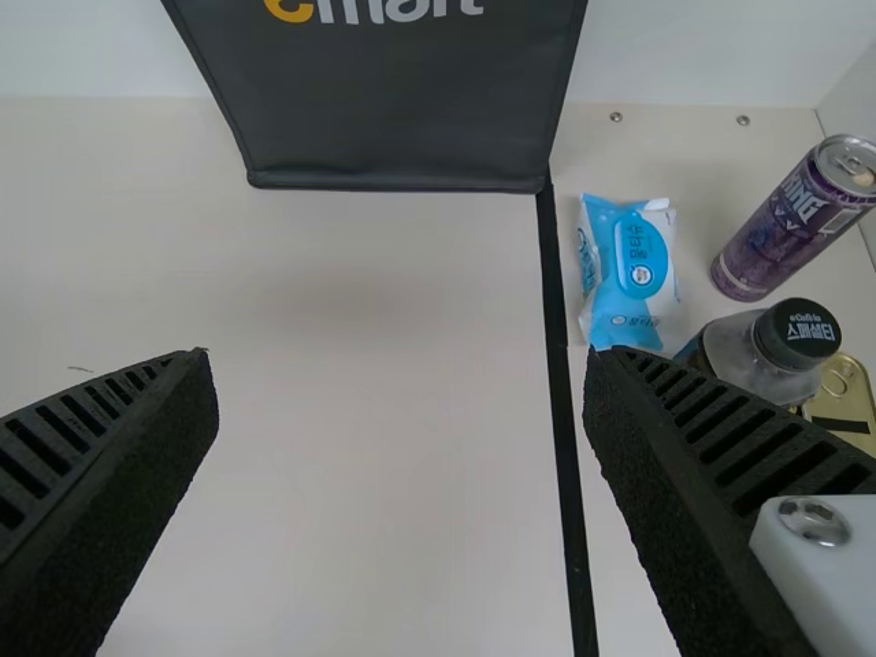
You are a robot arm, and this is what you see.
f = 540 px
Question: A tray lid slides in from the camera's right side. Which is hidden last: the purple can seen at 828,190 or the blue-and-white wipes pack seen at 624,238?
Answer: the blue-and-white wipes pack

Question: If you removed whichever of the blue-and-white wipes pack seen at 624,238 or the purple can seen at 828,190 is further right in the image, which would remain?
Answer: the blue-and-white wipes pack

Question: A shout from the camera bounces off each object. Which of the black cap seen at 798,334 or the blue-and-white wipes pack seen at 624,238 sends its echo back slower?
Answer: the blue-and-white wipes pack

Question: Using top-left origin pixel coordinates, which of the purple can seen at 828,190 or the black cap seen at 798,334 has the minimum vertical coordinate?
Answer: the purple can

